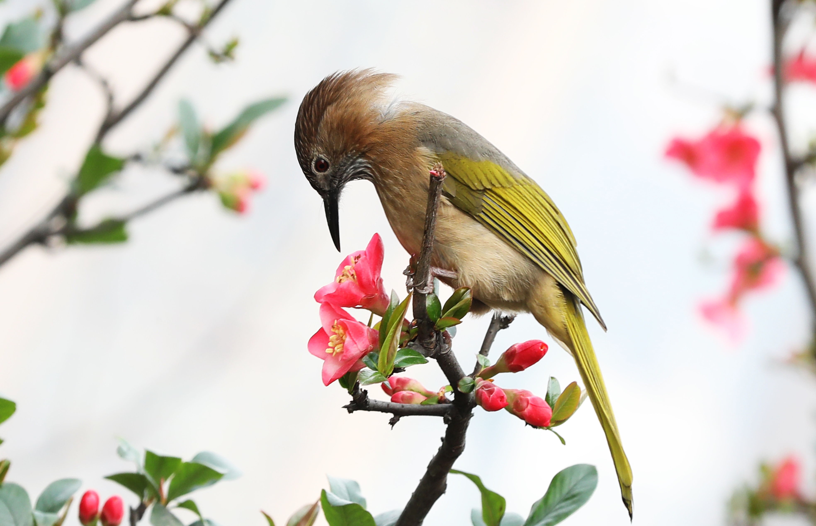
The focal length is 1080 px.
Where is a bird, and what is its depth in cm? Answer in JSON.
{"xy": [471, 213], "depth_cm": 43.0}
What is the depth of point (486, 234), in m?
0.428
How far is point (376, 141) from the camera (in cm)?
43.7
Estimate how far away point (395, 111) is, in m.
0.448
